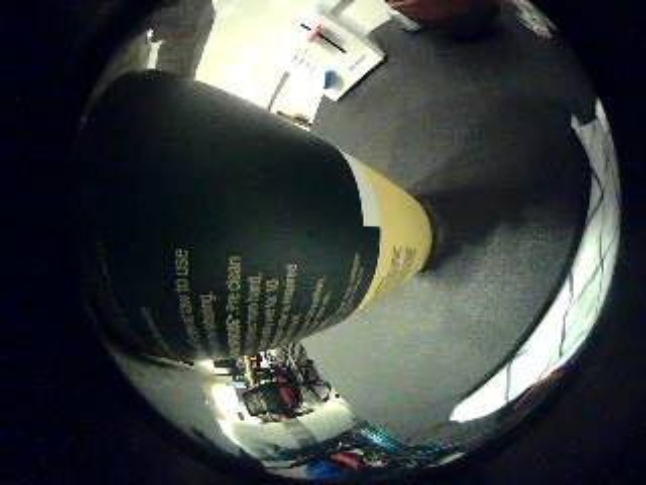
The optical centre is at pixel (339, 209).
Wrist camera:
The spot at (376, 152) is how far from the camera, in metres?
0.206

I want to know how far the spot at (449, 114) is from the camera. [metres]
0.128

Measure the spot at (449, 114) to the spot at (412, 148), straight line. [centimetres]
5.9

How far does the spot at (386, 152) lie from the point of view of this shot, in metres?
0.192

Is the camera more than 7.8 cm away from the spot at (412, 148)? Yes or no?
yes

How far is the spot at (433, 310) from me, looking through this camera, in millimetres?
107

